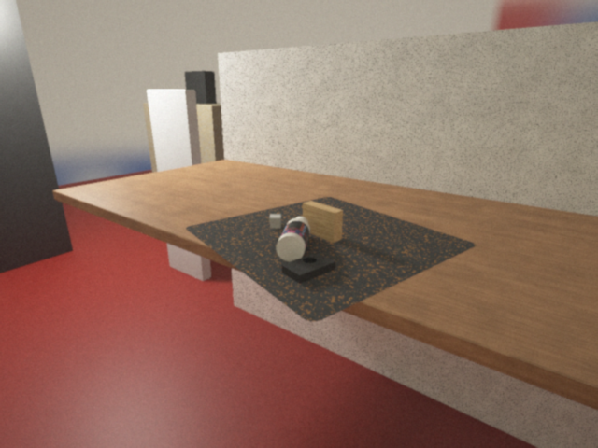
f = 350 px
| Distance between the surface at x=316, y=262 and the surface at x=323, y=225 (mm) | 146 |
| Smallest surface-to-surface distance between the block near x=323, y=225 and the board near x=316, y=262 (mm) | 90 |
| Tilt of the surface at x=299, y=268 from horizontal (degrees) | 1 |
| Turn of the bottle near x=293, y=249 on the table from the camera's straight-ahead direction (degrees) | 8 |
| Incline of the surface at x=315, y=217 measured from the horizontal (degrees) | 90 |
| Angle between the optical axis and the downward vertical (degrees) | 70 |
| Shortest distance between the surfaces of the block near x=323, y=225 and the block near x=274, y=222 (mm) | 50 |
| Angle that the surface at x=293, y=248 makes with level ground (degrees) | 90 |
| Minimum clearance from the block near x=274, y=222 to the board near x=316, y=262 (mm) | 178 |
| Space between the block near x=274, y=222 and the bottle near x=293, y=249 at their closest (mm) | 45 |
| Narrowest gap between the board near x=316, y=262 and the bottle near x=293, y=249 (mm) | 6 |
